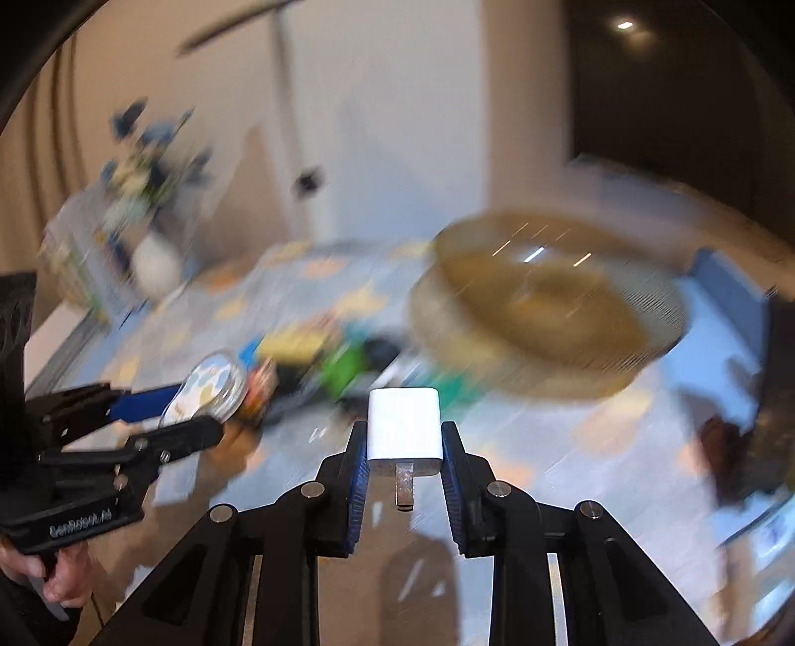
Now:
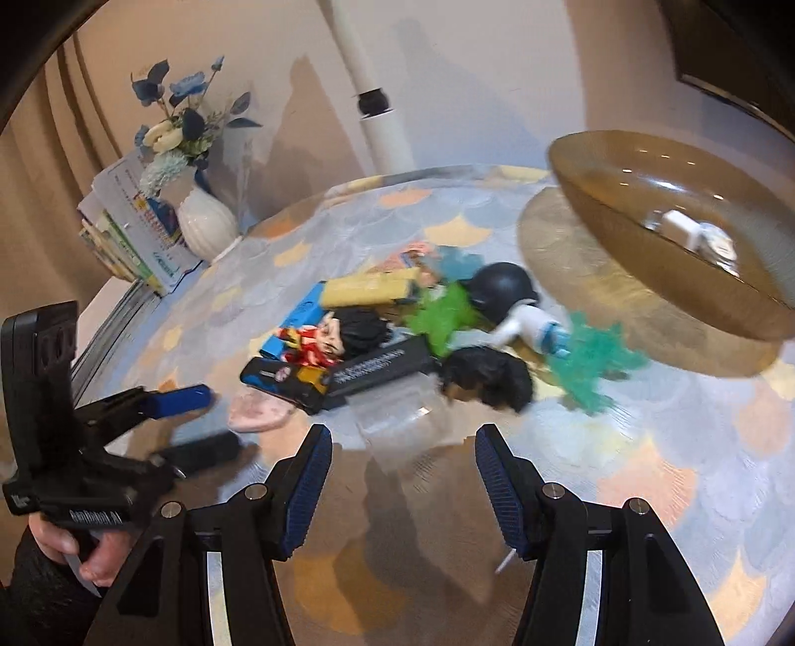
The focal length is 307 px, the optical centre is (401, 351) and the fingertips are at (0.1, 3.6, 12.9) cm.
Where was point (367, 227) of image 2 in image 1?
[294, 292]
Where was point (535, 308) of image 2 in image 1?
[414, 357]
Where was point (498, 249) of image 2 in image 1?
[392, 314]
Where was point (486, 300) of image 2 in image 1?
[375, 354]
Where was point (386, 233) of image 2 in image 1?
[308, 299]
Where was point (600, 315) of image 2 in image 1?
[462, 363]
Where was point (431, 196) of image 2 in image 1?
[347, 267]
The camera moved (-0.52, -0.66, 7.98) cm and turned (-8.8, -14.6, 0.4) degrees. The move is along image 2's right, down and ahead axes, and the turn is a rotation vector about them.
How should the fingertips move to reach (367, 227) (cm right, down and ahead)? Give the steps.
Same point in image 1: (294, 292)
Lens distortion: too large to triangulate
Depth by eye ≈ 27.8 cm
Right of the camera ≈ -3.3 cm
Down from the camera ≈ -11.9 cm
From the fingertips = (right, down, depth) − fingertips = (-3.3, -11.9, 27.8) − (0.1, 3.6, 12.9) = (-3.4, -15.5, 14.9) cm
Between the fingers? no
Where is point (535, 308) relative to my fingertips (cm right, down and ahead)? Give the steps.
Same point in image 1: (414, 357)
Lens distortion: too large to triangulate
Depth by eye ≈ 14.9 cm
Right of the camera ≈ 7.1 cm
Down from the camera ≈ -2.3 cm
From the fingertips = (right, down, depth) − fingertips = (7.1, -2.3, 14.9) − (0.1, 3.6, 12.9) = (7.0, -5.9, 2.0) cm
Between the fingers? no
